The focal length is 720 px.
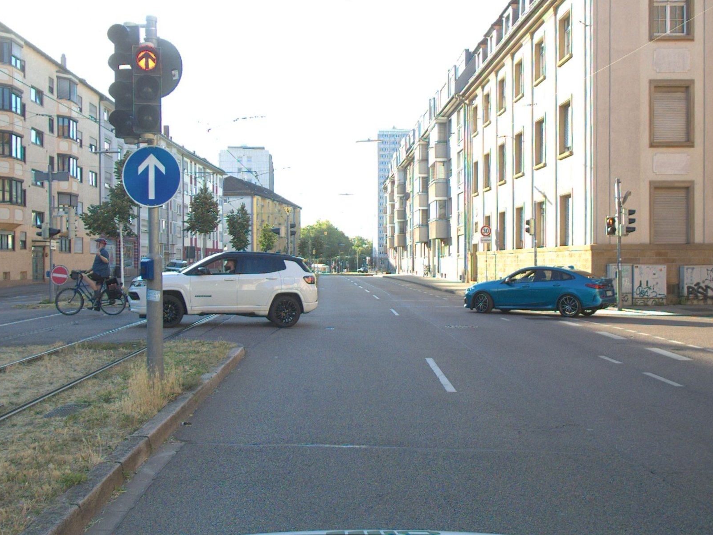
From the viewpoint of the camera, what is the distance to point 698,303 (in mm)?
24933

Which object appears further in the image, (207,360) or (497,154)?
(497,154)

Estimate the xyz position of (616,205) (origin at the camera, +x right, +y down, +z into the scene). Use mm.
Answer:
(9127, -2079, 25382)

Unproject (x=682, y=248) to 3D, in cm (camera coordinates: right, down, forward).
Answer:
(1136, -64, 2529)

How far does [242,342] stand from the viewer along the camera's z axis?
1319 cm

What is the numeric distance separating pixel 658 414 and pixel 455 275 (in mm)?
43463

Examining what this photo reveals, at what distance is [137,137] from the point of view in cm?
7544

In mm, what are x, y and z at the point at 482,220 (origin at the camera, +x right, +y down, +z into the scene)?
(7350, -2647, 42167)

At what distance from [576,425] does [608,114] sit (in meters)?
20.5

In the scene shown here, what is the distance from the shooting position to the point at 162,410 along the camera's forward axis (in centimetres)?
673

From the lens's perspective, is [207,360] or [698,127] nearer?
[207,360]

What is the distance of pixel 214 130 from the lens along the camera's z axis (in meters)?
23.1

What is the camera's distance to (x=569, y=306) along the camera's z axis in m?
20.7

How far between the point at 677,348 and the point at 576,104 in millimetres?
15543

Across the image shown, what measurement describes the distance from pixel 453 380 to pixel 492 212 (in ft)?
103

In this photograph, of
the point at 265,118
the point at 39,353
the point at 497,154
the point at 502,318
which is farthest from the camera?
the point at 497,154

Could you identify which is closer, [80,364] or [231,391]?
[231,391]

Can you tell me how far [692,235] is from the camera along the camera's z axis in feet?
83.5

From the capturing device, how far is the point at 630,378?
9836mm

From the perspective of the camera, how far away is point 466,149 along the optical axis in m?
46.5

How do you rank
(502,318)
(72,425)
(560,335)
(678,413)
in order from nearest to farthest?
(72,425), (678,413), (560,335), (502,318)

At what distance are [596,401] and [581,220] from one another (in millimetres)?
19224

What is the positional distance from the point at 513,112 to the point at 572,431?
30.7 metres
